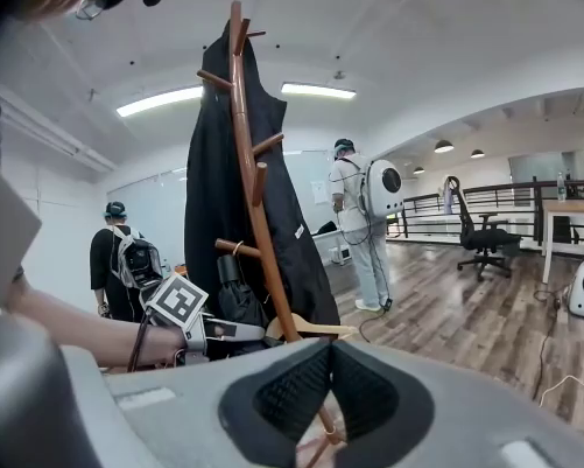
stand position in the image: x=257, y=228
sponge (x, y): no sponge in view
